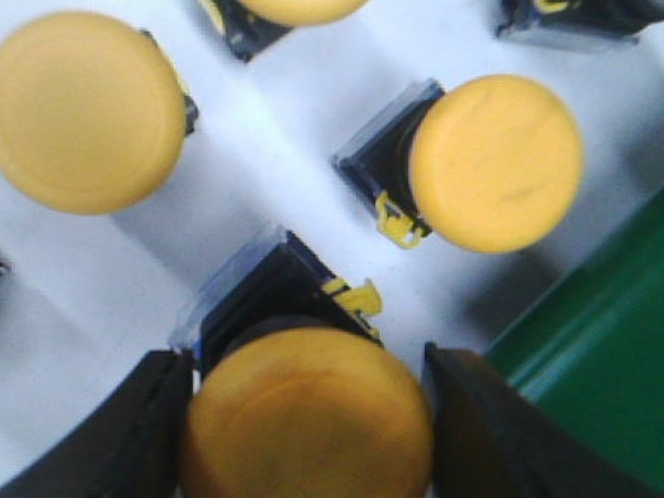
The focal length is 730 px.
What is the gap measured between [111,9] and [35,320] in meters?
0.093

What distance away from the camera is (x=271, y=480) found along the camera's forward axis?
105mm

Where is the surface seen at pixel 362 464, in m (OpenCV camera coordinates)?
(0.004, 0.031, 0.107)

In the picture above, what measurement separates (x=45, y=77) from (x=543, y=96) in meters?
0.101

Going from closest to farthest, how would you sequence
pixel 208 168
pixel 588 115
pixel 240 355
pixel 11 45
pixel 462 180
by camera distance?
1. pixel 240 355
2. pixel 11 45
3. pixel 462 180
4. pixel 208 168
5. pixel 588 115

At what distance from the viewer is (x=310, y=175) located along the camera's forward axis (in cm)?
22.6

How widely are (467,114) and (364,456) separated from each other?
0.079m

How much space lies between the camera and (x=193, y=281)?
0.224 metres

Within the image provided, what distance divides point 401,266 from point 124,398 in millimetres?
145

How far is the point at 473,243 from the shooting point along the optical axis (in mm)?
162

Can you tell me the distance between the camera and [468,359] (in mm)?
120

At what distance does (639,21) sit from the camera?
0.621ft

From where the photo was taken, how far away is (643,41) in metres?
0.238

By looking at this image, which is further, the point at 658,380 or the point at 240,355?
the point at 658,380

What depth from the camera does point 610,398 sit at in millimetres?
180

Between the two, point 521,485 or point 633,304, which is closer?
point 521,485

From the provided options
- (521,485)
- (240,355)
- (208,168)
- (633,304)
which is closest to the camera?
(521,485)

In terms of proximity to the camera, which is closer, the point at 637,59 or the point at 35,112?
the point at 35,112

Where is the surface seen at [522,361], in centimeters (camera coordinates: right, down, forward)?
(4.5, 2.6, 17.7)

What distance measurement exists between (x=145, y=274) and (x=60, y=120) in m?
0.089

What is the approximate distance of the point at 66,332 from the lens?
0.218 metres

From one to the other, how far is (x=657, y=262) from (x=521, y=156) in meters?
0.047

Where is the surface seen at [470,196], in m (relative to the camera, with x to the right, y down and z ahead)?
(0.030, -0.011, 0.158)
